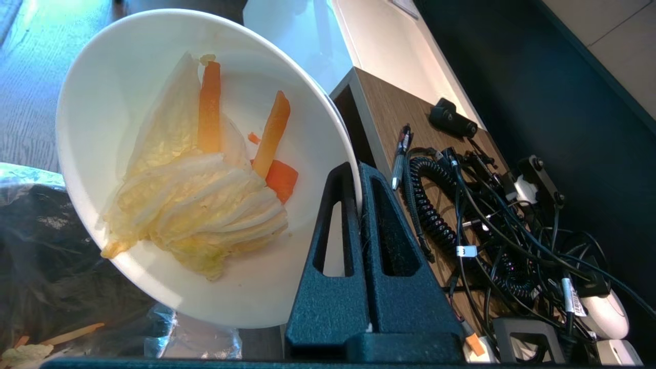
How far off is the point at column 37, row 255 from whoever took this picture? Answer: ~11.0 inches
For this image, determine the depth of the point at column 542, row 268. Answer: ~14.4 inches
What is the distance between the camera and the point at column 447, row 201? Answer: ~16.3 inches
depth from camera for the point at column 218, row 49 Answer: ~5.1 inches
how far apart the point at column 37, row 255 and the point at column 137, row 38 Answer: ~10.5 inches
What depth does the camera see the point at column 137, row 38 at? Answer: ~4.6 inches
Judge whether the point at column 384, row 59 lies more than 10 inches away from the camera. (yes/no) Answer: yes
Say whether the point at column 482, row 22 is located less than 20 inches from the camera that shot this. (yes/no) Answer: no
